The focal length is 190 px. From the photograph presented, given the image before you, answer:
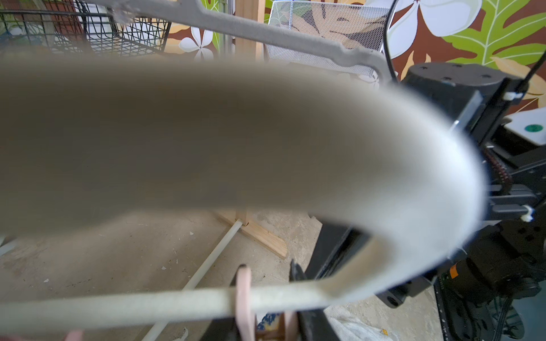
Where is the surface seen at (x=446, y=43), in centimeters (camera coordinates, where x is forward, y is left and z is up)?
(42.6, -39.3, 26.1)

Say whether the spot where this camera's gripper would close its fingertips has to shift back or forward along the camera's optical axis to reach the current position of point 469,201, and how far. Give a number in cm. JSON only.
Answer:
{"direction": "back", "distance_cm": 4.6}

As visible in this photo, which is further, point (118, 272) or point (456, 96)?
point (118, 272)

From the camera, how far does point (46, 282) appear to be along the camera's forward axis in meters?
0.293

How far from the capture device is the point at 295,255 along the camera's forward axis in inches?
15.22

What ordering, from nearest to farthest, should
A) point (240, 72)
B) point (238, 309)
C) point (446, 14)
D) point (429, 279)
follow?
point (240, 72) < point (238, 309) < point (429, 279) < point (446, 14)

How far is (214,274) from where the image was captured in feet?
1.110

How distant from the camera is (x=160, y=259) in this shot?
342mm

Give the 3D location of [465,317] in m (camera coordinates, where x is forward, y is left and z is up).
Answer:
(0.344, -0.352, -0.254)

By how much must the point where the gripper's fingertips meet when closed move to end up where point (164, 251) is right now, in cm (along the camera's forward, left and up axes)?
(25.7, 19.7, -9.5)

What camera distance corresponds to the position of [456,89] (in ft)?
0.255

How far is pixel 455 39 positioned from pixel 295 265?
23.38 inches

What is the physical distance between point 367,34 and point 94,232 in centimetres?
72.9

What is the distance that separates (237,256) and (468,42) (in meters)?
0.643

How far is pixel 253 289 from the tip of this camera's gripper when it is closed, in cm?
2.5

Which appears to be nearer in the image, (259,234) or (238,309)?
(238,309)

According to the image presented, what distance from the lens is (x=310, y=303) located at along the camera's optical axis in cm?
6.9

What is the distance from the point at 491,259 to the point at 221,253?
0.459 m

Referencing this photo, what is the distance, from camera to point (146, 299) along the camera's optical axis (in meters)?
0.068

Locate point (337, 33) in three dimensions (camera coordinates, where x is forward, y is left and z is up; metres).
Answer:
(0.510, -0.177, 0.335)

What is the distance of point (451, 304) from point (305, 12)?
697mm

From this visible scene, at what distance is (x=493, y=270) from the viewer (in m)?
0.307

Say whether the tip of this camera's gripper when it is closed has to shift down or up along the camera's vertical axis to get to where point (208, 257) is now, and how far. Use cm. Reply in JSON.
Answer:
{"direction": "down", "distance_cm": 10.4}

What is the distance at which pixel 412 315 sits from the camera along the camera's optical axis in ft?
1.115

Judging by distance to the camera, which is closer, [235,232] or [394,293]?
[394,293]

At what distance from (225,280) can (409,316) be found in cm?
33.1

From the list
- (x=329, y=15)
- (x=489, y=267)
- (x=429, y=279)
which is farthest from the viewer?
(x=329, y=15)
